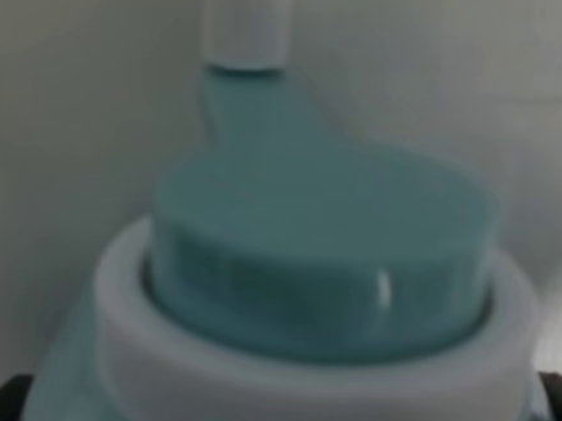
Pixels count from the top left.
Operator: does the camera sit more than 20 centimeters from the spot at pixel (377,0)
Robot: No.
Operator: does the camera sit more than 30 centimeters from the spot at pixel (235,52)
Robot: No.
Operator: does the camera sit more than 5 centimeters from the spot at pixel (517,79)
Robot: Yes.
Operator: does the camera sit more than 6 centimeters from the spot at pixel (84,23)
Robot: Yes.
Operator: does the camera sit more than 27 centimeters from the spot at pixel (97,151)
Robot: No.
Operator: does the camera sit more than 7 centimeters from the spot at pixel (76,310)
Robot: Yes.
